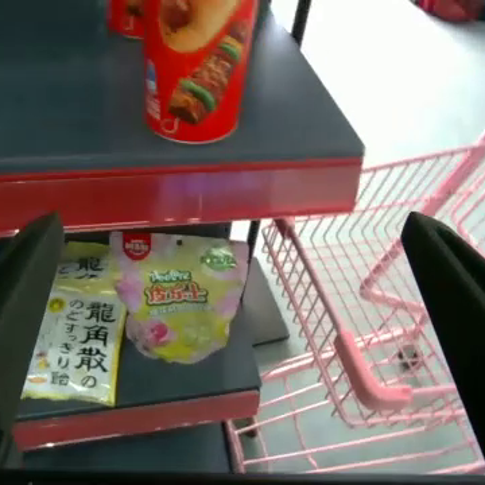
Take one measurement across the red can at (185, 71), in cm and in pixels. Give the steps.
Actual span ≈ 6.0 cm
Endpoints: (146, 71), (245, 71)
Span in the image = 245 - 146 = 99 px
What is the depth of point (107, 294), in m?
0.677
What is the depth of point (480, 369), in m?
0.091
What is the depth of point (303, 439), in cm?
108.7
